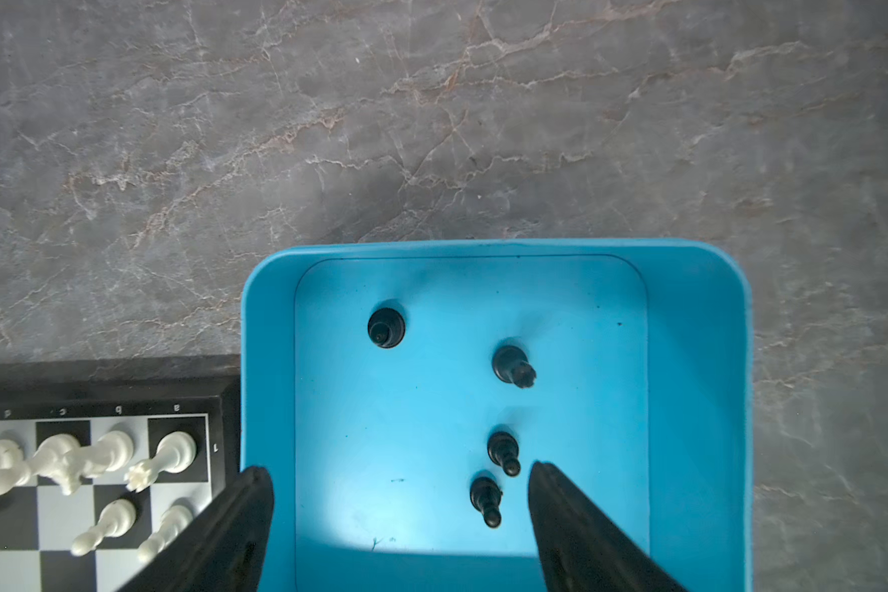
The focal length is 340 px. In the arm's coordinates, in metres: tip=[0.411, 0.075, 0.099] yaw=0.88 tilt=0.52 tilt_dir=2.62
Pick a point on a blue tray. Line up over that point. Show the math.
Blue tray: pixel (397, 406)
Going straight down, the gripper lands at: (409, 397)
Gap right in the image ≈ -0.007 m
Gap up in the image ≈ -0.004 m
Image right, in the arm's axes = (cos(yaw), sin(yaw)) = (cos(0.88), sin(0.88)) = (0.637, 0.771)
Image up, in the arm's axes = (-sin(yaw), cos(yaw)) = (-0.771, 0.637)
Move = gap right × image right + gap up × image up = -0.007 × (0.637, 0.771) + (-0.004) × (-0.771, 0.637) = (-0.001, -0.008) m
Goal = tip + move = (0.411, 0.075) + (-0.001, -0.008) = (0.410, 0.067) m
Length of the move = √((-0.001)² + (-0.008)²) = 0.008 m
Already lined up (within 0.02 m)? 0.008 < 0.02, so yes
